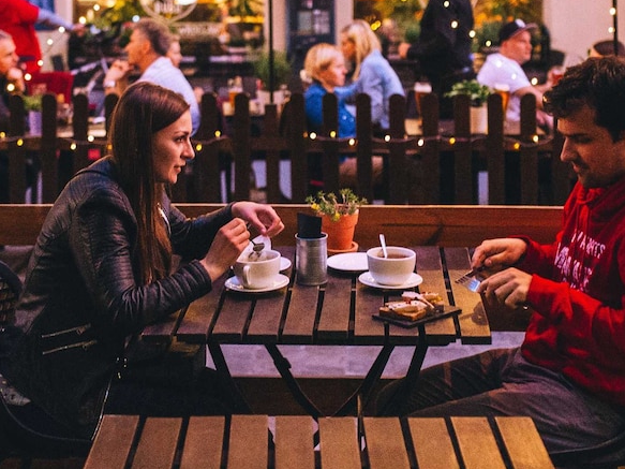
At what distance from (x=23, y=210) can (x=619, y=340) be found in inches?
65.9

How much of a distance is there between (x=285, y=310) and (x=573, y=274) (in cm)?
65

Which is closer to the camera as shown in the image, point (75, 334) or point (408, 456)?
point (408, 456)

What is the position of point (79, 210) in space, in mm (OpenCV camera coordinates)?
(-509, -52, 2356)

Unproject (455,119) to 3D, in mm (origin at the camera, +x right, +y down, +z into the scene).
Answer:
(758, -610, 5702)

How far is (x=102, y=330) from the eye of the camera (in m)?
2.42

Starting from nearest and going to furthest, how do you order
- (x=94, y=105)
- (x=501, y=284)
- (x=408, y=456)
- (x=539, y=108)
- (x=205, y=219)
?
(x=408, y=456) → (x=501, y=284) → (x=205, y=219) → (x=539, y=108) → (x=94, y=105)

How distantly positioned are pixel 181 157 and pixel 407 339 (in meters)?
0.77

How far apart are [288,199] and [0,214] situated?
3.57m

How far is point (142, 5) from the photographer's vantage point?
435 inches

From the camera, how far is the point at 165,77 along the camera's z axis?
19.5 ft

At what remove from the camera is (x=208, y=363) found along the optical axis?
4.65 metres

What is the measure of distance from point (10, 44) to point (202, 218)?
4028mm

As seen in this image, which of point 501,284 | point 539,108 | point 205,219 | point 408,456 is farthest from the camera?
point 539,108

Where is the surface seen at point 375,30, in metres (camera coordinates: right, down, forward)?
(0.67, -2.17, 11.43)

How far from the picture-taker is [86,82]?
965cm

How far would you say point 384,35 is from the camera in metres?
11.2

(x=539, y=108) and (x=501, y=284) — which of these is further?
(x=539, y=108)

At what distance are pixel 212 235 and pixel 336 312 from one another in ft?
2.13

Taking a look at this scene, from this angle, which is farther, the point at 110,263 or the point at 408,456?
the point at 110,263

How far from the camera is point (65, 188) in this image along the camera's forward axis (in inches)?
96.1

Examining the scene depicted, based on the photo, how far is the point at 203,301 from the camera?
8.15 feet

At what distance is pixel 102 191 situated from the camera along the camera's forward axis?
236 cm
